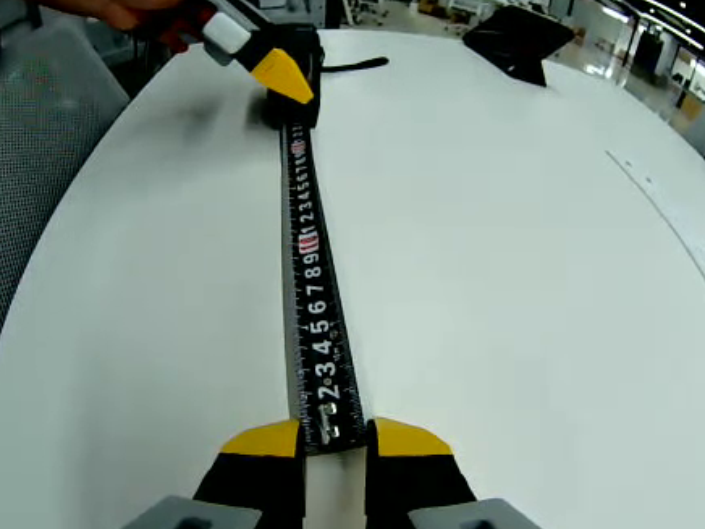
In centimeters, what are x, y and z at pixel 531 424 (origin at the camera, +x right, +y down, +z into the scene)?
(8.5, 7.6, 13.4)

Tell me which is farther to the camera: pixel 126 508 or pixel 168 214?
pixel 168 214

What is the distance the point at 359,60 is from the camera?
0.414 m

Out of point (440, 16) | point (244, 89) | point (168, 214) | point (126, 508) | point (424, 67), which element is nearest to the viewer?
point (126, 508)

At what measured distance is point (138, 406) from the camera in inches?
4.88

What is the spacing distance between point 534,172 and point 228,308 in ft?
0.877

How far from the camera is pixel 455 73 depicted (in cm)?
41.3

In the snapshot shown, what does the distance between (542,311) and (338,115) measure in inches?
9.34

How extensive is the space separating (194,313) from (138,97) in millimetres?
352

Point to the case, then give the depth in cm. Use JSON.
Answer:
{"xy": [308, 50], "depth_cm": 23.4}

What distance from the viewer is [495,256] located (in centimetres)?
19.8

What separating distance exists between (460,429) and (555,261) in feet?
0.437

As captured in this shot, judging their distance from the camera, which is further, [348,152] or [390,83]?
[390,83]

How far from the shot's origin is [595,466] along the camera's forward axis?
118 mm

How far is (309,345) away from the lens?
0.139m

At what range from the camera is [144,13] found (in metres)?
0.176

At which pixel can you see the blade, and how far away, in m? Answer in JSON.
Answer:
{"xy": [314, 309], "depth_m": 0.152}

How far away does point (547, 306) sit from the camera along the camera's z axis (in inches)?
6.99

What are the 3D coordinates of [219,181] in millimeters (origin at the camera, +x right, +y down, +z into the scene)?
(-94, -58, 224)
